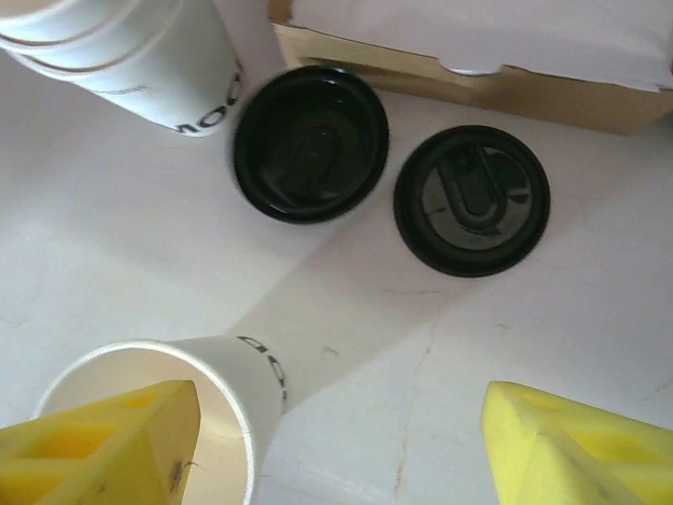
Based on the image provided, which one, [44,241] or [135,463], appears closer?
[135,463]

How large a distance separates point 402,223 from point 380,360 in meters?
0.083

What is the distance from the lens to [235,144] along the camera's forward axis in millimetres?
251

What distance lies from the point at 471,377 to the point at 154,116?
0.230 m

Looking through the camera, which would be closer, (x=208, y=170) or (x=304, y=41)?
(x=304, y=41)

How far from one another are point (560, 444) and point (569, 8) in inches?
9.61

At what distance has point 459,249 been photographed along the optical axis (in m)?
0.225

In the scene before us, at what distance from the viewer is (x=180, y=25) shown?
6.56 inches

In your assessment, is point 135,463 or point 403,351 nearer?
point 135,463

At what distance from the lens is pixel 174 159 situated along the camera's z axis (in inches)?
10.78

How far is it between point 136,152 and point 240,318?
0.130 metres

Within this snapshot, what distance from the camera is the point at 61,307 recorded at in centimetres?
27.7

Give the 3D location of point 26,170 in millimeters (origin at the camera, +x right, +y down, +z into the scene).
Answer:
(-211, -56, 285)

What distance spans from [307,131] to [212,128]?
0.195ft

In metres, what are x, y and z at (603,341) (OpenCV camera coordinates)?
(0.153, 0.051, 0.240)

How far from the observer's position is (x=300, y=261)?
0.262 meters

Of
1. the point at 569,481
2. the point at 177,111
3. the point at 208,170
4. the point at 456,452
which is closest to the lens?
the point at 569,481

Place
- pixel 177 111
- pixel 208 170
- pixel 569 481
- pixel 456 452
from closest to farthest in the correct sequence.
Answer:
1. pixel 569 481
2. pixel 177 111
3. pixel 456 452
4. pixel 208 170

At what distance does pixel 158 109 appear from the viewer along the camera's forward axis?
213 millimetres

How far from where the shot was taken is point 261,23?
0.273m

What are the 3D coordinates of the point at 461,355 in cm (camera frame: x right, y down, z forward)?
(7.3, 6.1, 24.8)

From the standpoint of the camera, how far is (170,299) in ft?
0.883

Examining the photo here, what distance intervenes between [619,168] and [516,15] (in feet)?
0.347
